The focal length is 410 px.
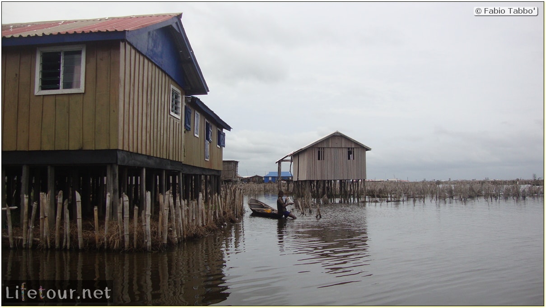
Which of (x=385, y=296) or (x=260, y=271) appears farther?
(x=260, y=271)

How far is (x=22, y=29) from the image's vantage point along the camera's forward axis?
11.8 metres

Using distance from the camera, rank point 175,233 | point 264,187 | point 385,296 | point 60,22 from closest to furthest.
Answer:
point 385,296
point 175,233
point 60,22
point 264,187

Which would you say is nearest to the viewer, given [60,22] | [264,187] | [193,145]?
[60,22]

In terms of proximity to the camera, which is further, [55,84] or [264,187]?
[264,187]

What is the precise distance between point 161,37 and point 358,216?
49.9ft

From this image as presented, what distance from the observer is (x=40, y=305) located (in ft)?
21.7

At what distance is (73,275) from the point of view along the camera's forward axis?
26.4 feet

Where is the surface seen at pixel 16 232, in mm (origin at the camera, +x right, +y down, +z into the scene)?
(-6560, 2013, 10555)

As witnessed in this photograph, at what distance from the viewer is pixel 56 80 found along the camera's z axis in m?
10.3

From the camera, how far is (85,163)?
10109 mm

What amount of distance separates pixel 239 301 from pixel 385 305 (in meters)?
2.46

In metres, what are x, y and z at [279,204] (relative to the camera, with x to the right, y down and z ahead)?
(0.31, 2.48, 20.34)

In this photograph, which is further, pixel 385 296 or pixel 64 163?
pixel 64 163

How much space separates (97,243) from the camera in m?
9.80

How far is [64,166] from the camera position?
466 inches

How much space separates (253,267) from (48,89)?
678 cm

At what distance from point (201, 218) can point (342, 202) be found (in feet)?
79.1

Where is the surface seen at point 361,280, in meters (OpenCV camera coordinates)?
(1.82, 2.61, 8.48)

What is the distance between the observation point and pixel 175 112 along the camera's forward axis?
14.4 meters

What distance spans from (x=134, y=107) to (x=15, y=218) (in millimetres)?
5293

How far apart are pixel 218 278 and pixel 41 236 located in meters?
4.75

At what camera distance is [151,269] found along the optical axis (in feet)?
28.3
